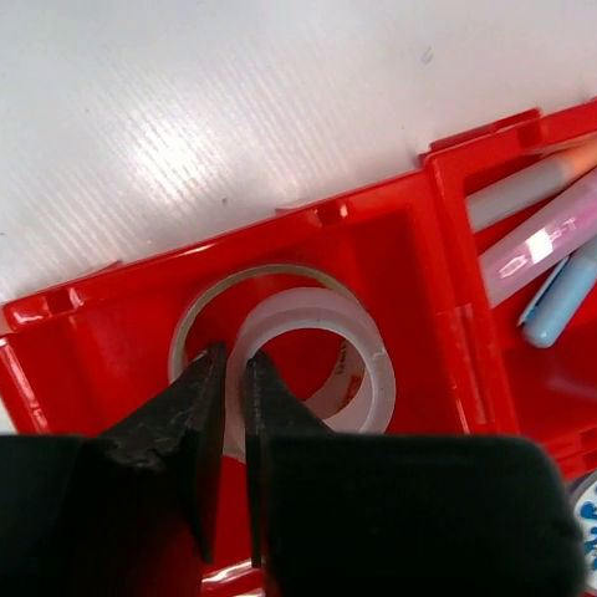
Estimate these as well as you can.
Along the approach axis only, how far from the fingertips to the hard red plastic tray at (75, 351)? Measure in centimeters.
About 4 cm
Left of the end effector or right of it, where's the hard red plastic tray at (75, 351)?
Left
